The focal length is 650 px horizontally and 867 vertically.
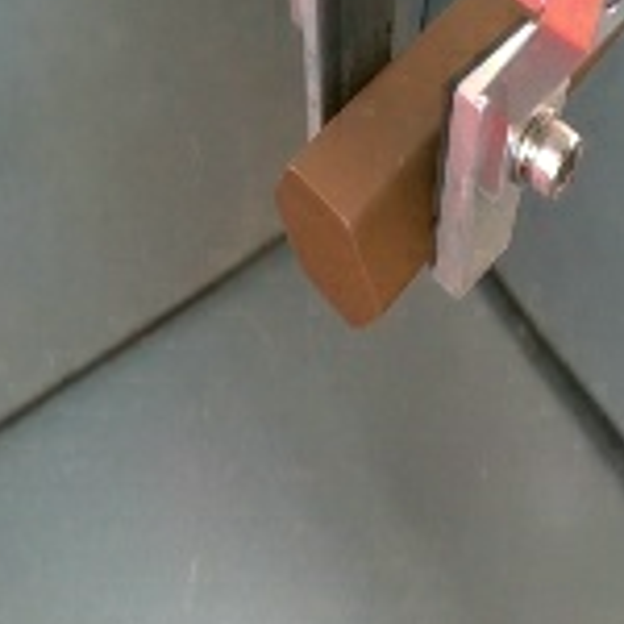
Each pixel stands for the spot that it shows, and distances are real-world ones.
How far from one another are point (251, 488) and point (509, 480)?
112 millimetres

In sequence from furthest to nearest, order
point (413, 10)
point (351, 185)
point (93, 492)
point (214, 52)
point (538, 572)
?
point (413, 10) → point (214, 52) → point (93, 492) → point (538, 572) → point (351, 185)

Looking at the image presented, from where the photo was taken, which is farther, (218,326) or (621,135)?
(218,326)

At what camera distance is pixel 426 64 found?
14.2 centimetres

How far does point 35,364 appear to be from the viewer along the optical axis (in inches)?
11.68

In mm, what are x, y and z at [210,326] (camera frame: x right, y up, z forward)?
(-48, -5, 319)

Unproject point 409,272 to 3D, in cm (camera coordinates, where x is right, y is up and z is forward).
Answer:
(2.1, 0.6, 14.1)

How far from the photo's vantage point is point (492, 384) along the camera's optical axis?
299mm

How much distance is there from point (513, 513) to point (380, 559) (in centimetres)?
5.9

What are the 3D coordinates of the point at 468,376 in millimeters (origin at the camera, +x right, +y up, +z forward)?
(73, -23, 301)

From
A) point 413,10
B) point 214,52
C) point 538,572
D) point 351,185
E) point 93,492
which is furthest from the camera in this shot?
point 413,10

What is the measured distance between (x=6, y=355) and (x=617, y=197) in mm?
273

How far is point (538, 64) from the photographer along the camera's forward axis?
112 mm

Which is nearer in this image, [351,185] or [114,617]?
[351,185]

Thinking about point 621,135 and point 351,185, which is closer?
point 351,185

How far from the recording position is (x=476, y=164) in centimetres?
11.5

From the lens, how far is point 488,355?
1.003ft

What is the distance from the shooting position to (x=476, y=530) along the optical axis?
0.270 metres

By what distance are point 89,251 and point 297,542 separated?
13.4 cm

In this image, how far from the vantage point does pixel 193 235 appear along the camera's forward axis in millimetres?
315

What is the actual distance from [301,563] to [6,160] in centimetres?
17.6

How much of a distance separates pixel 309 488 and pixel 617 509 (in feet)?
0.437

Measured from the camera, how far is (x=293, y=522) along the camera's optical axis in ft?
0.905
